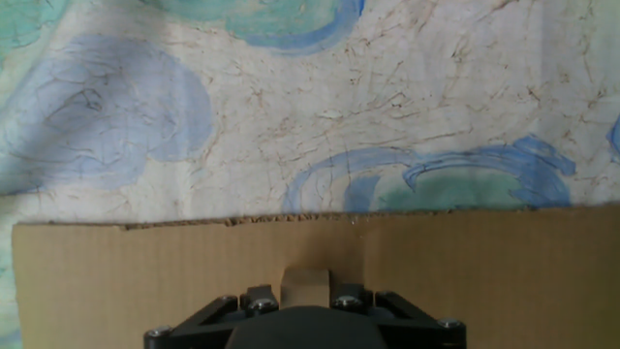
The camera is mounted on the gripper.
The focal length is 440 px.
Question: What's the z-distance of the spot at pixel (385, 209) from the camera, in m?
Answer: 0.304 metres

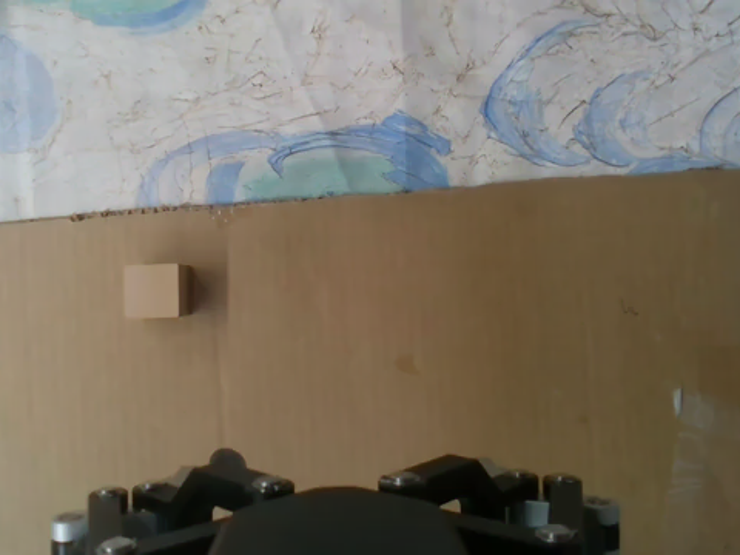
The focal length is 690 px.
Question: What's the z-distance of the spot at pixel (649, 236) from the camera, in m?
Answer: 0.444 metres

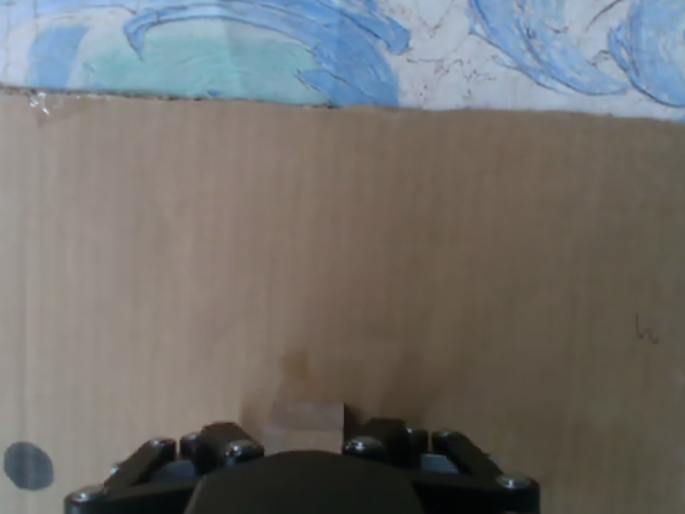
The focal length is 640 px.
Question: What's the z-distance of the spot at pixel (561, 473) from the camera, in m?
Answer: 0.285 metres

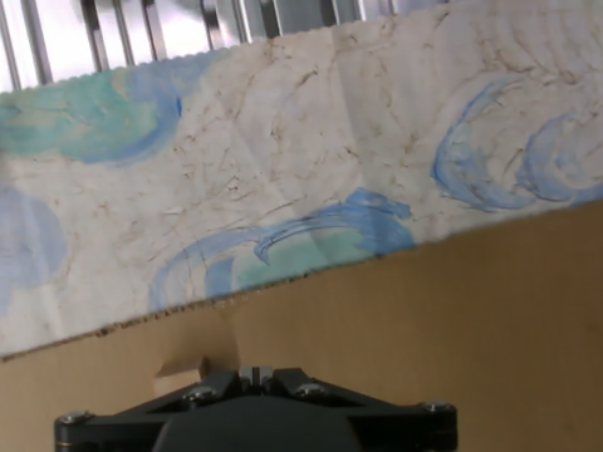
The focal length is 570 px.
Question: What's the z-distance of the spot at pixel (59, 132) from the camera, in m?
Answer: 0.395 metres

